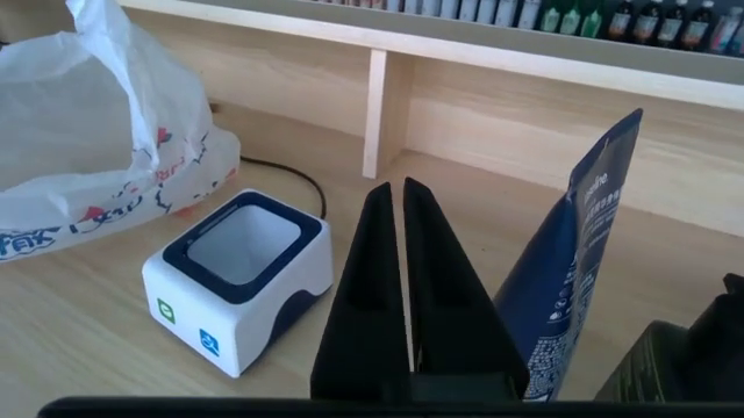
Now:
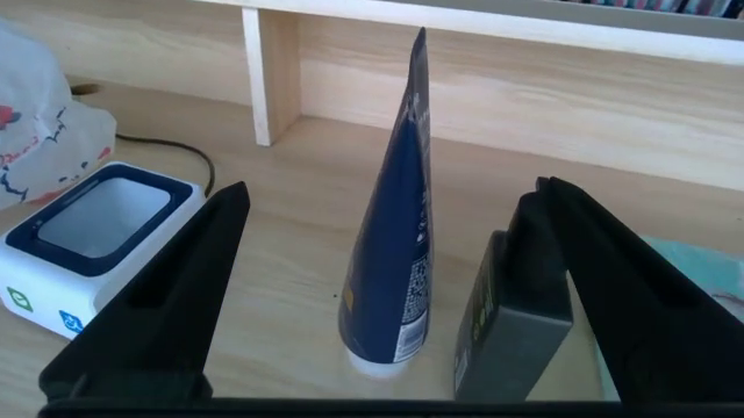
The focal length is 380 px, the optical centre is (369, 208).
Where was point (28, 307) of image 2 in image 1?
[172, 318]
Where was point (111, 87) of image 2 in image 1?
[231, 108]
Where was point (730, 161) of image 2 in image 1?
out of view
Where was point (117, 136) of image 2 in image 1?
[241, 158]
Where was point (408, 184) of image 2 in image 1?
moved
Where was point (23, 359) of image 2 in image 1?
[163, 367]
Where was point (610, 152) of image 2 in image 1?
out of view
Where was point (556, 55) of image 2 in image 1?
[699, 113]
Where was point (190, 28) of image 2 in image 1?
[310, 60]
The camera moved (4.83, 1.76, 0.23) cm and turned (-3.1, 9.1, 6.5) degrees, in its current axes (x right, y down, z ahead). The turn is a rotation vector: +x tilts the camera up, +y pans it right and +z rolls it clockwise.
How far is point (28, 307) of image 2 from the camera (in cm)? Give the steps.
In image 1: (172, 318)
Lens distortion: small
Without the rotation = (172, 318) rotated by (3.1, -9.1, -6.5) degrees = (107, 333)
Shift in x = 107 - 28 = 79 px
Pixels from centre = 107 - 369 = -262 px
Depth = (focal length · move right - pixels from centre · move ahead) / shift = (380 · 4.83 - (-262) · 0.23) / 79 = (1835.4 - (-60.26)) / 79 = 1895.66 / 79 = 24.0 cm
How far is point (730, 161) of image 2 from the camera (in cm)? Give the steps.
In image 1: out of view, so can't triangulate
Depth ≈ 42.0 cm
